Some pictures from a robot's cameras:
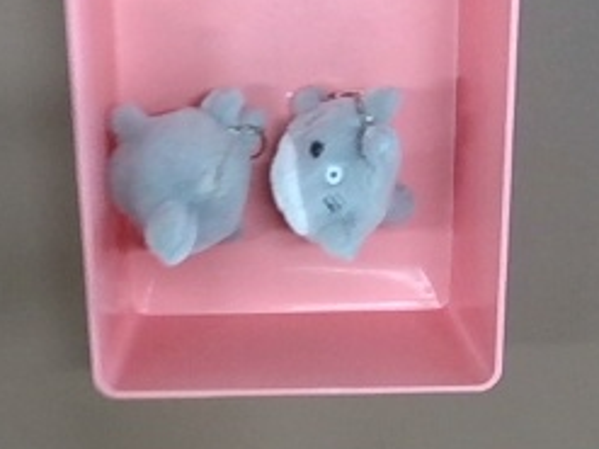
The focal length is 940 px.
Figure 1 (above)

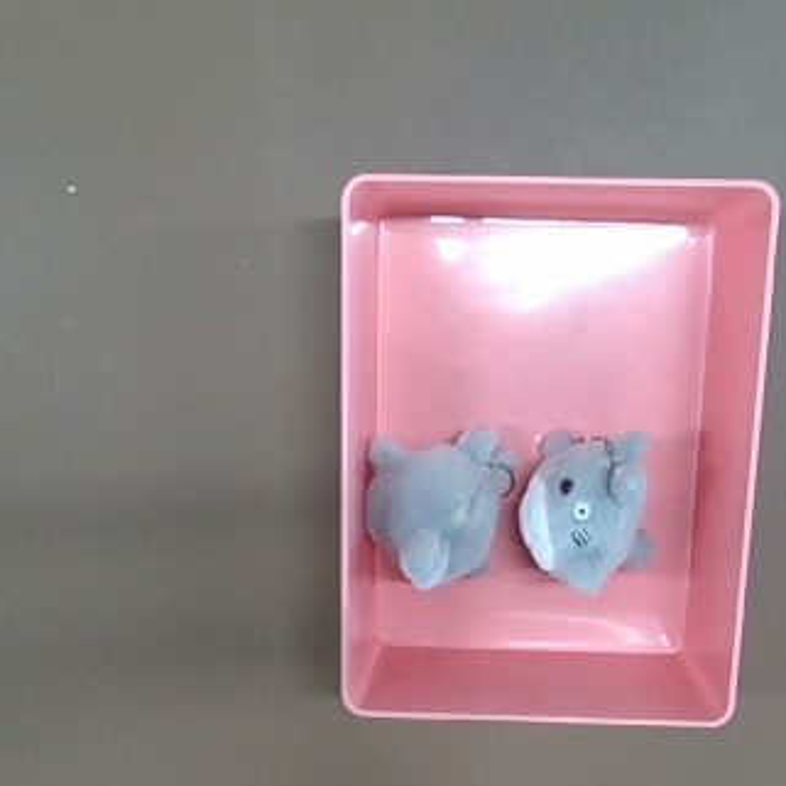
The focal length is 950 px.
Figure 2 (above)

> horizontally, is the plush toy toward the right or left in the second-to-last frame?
left
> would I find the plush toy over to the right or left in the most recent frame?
right
